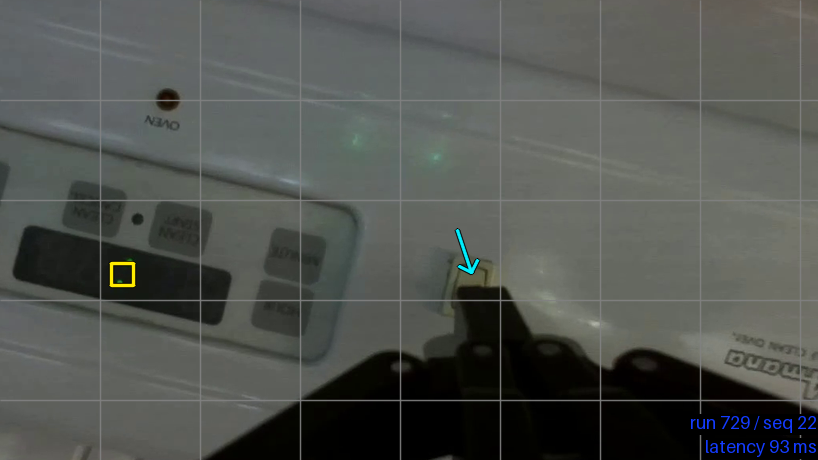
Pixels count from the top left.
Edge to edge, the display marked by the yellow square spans 0.7 inches.
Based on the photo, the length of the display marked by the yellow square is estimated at 2.8 inches.
